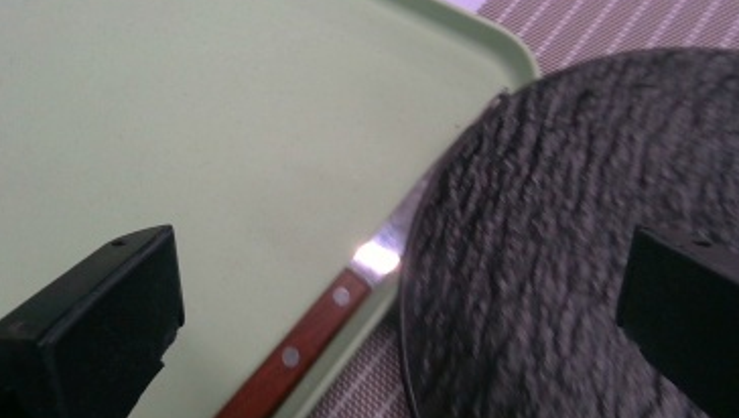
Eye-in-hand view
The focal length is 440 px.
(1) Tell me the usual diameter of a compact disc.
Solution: About 12 centimetres
(2) What distance is there between the dark textured plate located at <585, 254> and the spot at pixel <392, 350>? Roughly is fine.
Solution: Roughly 0.08 m in a straight line.
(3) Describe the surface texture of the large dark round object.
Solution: Rough and bumpy, with uneven ridges
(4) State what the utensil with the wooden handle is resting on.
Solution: It is resting on the pale green tray.
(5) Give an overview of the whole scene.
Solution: A pale green tray with a raised rim fills much of the left side, and a utensil with a reddish-brown riveted handle lies on it. A large dark round object with a rough surface is on the right, partly covering the utensil and the tray's edge. A woven purplish-brown surface shows beneath them, and black gripper fingers come in from both sides.
(6) Distance between the brown wooden handle located at <283, 362> and the spot at pixel <153, 167> please
Roughly is fine.
Solution: 0.11 m
